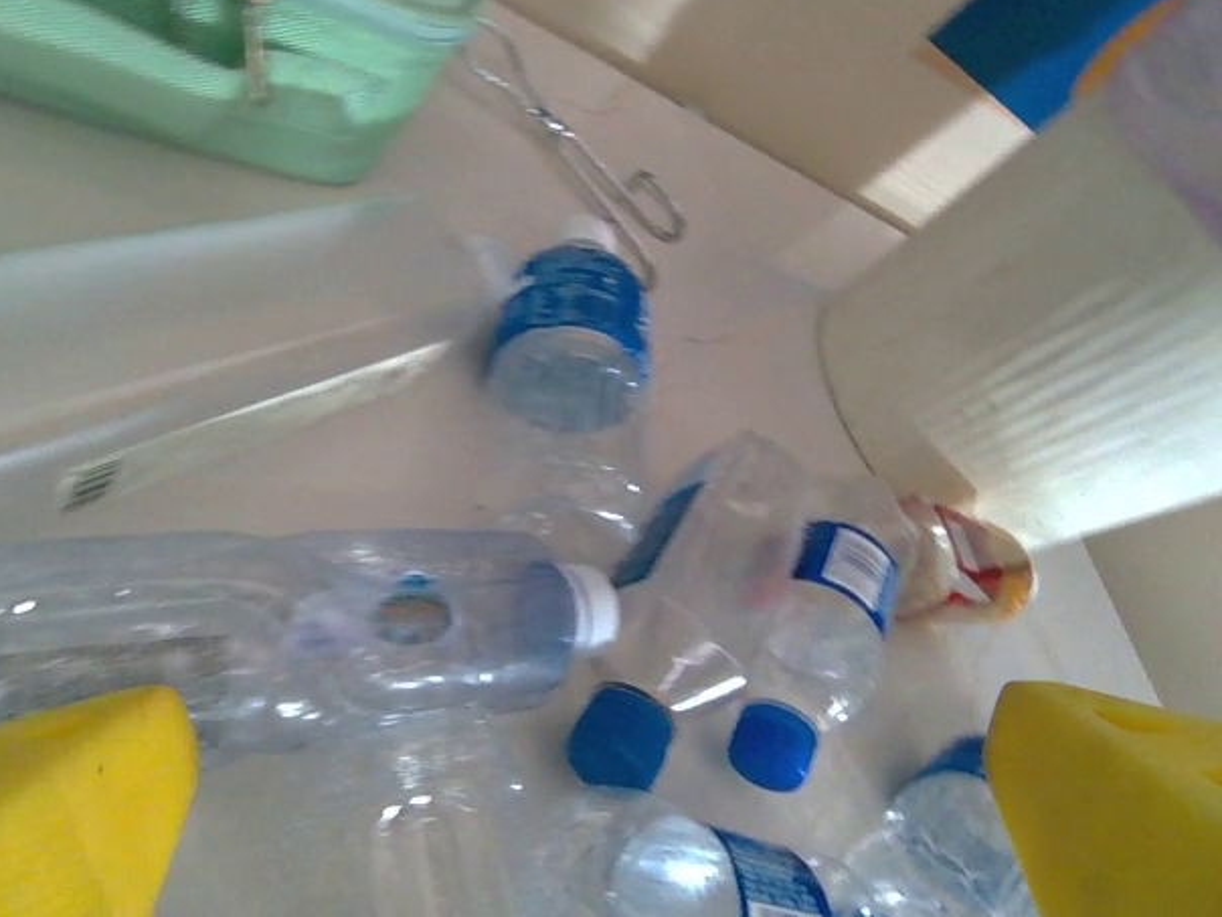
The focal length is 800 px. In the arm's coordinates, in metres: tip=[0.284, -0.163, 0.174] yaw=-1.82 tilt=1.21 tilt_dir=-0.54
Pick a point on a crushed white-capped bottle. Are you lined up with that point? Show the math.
Crushed white-capped bottle: at (332, 624)
Where the gripper would land if lowered straight down: (205, 892)
Error right in the image ≈ 0.001 m
Error up in the image ≈ 0.051 m
Image right, in the arm's axes = (cos(yaw), sin(yaw)) = (cos(-1.82), sin(-1.82)) = (-0.247, -0.969)
Image up, in the arm's axes = (-sin(yaw), cos(yaw)) = (0.969, -0.247)
Move = error right · image right + error up · image up = 0.001 · (-0.247, -0.969) + 0.051 · (0.969, -0.247) = (0.049, -0.014) m
Target = tip + move = (0.284, -0.163) + (0.049, -0.014) = (0.333, -0.177) m
Distance to move = √(0.049² + (-0.014)²) = 0.051 m
Lined up (within 0.02 m)? 0.051 ≥ 0.02, so no
